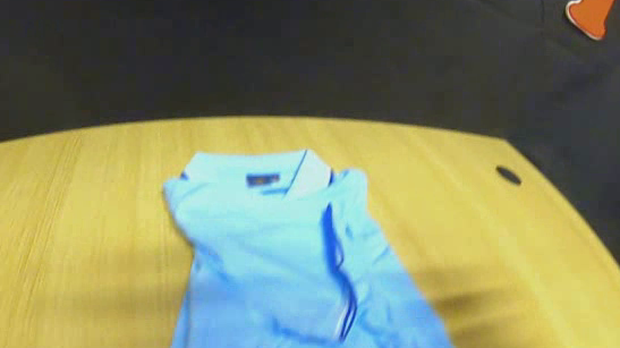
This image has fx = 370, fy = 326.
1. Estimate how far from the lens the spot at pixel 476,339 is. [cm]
28.7 cm.
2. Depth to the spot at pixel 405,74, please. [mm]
483 mm.
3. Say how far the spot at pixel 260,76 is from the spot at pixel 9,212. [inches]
13.6 in.
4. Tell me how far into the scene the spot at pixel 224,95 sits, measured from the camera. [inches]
17.7 in.
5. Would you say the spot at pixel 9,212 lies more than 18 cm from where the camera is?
Yes.
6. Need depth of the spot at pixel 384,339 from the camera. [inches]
10.4 in.
